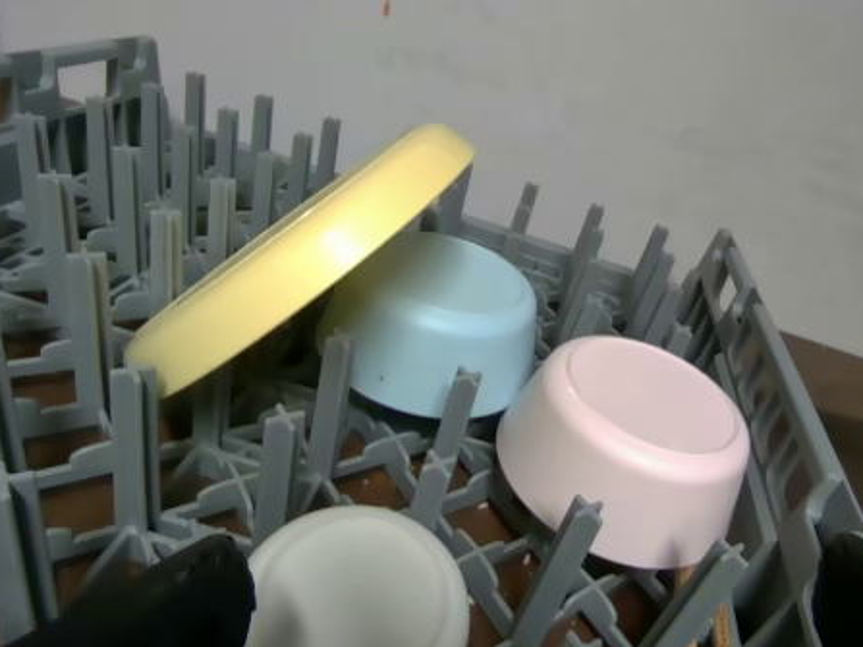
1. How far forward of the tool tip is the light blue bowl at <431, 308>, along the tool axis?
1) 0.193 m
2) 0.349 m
1) 0.193 m
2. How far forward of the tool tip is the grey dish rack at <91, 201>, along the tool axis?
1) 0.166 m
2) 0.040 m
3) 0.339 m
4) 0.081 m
3) 0.339 m
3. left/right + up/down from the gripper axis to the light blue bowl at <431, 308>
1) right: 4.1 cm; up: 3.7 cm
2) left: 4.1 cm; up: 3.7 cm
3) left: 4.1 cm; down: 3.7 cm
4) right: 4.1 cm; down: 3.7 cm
3) left: 4.1 cm; down: 3.7 cm
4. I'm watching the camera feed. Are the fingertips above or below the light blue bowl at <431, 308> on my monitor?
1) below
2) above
1) below
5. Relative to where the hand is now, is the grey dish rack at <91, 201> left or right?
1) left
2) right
1) left
